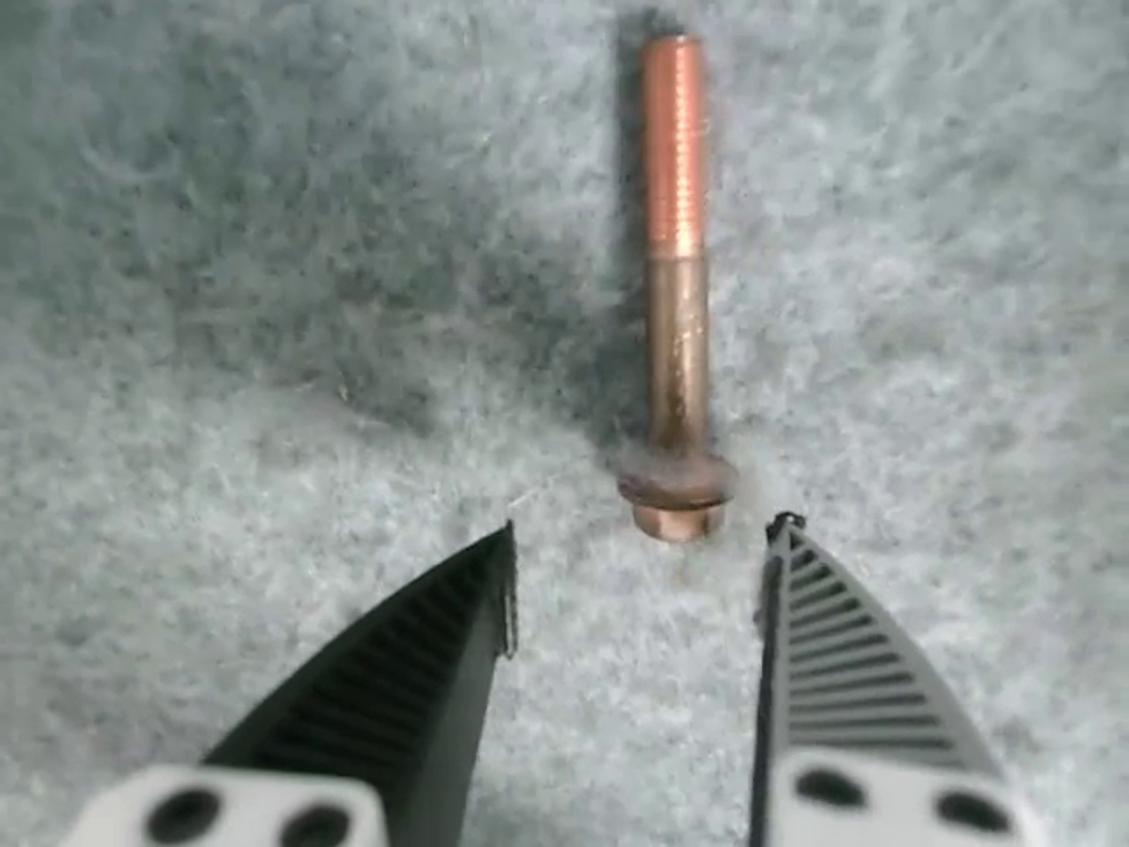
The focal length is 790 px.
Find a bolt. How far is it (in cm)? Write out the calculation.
Position in the image: (678, 281)
Opposite edges: (677, 36), (677, 540)
Size in the image = 540 - 36 = 504 px
Real size ≈ 7.5 cm
Depth = focal length × real size / size in the image = 790 × 7.5 / 504 = 11.8 cm
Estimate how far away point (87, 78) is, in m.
0.119
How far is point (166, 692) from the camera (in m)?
0.171
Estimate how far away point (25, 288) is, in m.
0.134
